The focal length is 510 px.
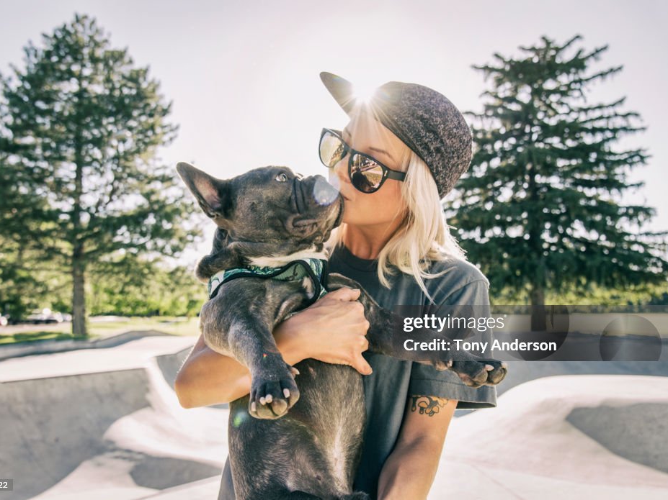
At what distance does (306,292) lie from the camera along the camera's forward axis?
8.97ft

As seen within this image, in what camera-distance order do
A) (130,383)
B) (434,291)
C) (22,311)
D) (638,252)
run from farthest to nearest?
(22,311)
(638,252)
(130,383)
(434,291)

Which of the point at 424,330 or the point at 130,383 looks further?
the point at 130,383

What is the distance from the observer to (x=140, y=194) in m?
28.3

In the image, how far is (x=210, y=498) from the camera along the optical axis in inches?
232

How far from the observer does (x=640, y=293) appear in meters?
22.7

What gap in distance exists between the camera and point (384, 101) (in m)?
2.84

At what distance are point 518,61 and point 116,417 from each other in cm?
2288

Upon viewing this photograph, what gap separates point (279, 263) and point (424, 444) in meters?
1.16

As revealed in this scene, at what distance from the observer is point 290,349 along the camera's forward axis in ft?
7.63

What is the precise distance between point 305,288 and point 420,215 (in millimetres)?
775

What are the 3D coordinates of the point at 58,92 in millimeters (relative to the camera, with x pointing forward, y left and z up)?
(27477, 14956, 8571)

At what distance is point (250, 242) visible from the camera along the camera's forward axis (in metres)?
2.76

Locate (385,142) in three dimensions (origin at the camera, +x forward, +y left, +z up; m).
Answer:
(2.93, -0.29, 0.62)

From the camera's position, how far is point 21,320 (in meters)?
47.2

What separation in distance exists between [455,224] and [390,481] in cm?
2169

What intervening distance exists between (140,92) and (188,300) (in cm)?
1265

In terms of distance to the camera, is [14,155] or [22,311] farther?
[22,311]

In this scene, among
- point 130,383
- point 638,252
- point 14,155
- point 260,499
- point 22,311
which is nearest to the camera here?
point 260,499

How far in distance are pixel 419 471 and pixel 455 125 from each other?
1820mm

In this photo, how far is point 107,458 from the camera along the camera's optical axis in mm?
8165

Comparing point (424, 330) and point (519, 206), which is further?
point (519, 206)

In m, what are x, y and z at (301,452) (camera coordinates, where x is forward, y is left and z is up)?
(2.30, 0.15, -0.91)
